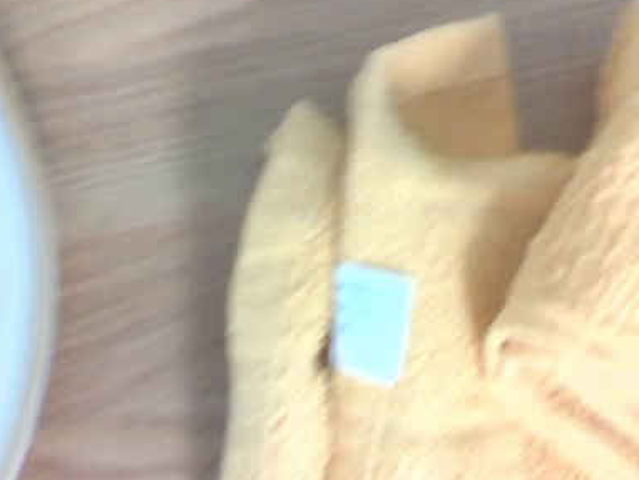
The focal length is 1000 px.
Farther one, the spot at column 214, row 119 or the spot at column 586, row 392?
The spot at column 214, row 119 is the farther one.
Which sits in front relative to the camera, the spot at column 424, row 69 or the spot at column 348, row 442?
The spot at column 348, row 442 is the nearer one.
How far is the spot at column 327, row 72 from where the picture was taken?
Close to 30.0 cm.
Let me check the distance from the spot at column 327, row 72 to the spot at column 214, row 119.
The distance is about 3.6 cm.
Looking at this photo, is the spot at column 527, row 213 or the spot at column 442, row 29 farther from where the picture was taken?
Looks like the spot at column 442, row 29.
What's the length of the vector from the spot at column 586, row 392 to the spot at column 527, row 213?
roughly 4.6 cm
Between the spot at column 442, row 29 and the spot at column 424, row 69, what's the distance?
I'd say 1.3 cm.
